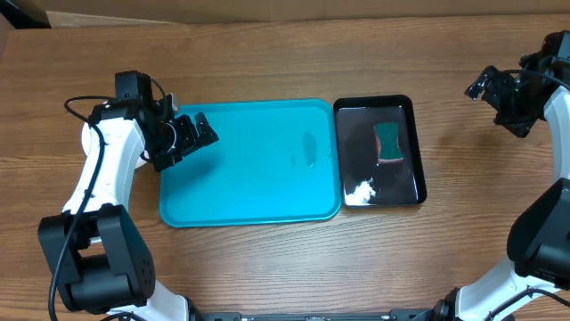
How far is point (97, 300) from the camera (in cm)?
46.3
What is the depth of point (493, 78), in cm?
76.1
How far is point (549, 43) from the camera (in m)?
0.658
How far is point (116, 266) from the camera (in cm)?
45.1
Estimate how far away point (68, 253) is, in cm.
44.3
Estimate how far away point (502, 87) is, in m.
0.742
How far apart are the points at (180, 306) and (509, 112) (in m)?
0.665
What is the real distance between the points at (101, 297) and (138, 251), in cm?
6.3
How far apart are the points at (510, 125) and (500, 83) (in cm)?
8.2
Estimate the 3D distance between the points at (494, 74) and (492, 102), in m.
0.059
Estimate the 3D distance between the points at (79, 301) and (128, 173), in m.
0.167
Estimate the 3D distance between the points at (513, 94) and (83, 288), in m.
0.721
